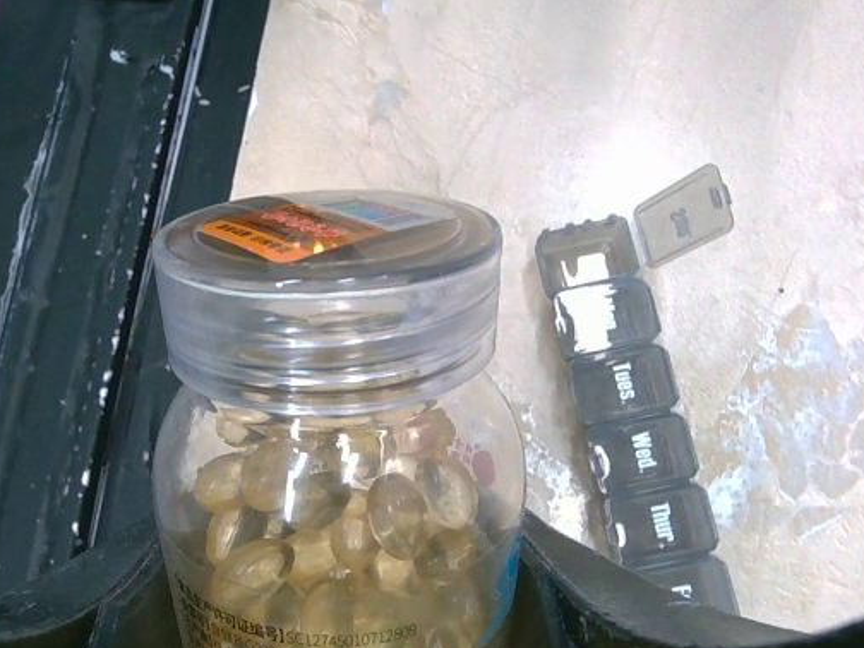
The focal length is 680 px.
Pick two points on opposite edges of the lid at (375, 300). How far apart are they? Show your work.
Actual size ≈ 3.8 cm
Edges: (161, 306), (495, 297)
Size in the image = √((495 - 161)² + (306 - 297)²) = 334 px
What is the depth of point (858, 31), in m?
0.298
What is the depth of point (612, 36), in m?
0.316
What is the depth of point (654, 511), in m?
0.260
